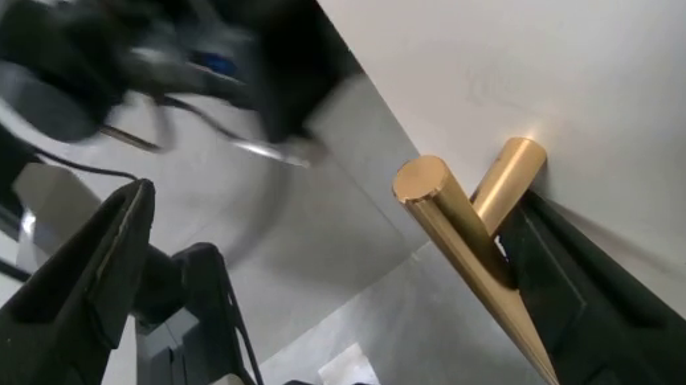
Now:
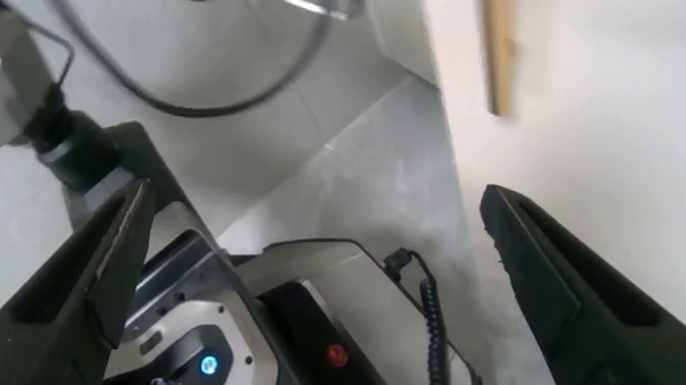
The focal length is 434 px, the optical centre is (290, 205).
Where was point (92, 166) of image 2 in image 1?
[155, 305]
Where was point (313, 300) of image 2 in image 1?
out of view
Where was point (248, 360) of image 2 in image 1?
out of view
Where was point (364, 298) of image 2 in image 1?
out of view
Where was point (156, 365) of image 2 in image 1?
out of view
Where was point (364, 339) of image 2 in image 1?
out of view
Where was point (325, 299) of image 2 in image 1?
out of view
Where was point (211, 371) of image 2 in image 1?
out of view
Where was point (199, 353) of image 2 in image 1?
out of view
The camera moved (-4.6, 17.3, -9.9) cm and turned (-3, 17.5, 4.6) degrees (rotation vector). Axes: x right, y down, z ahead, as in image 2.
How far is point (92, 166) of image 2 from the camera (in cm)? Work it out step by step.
In image 1: (155, 305)
Lens distortion: small
Corrected for the turn = (155, 305) rotated by (3, -17.5, -4.6) degrees = (1, 313)
Shift in y = 313 − 166 = 147 px
Pixels from centre = 313 − 205 = 108 px
Depth = (focal length × move down − pixels from centre × move ahead) ÷ shift = (434 × 17.3 − 108 × (-9.9)) ÷ 147 = (7508.2 − (-1069.2)) ÷ 147 = 8577.4 ÷ 147 = 58.3 cm
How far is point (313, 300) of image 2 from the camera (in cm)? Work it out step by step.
In image 1: out of view, so can't triangulate
Estimated depth ≈ 66.8 cm
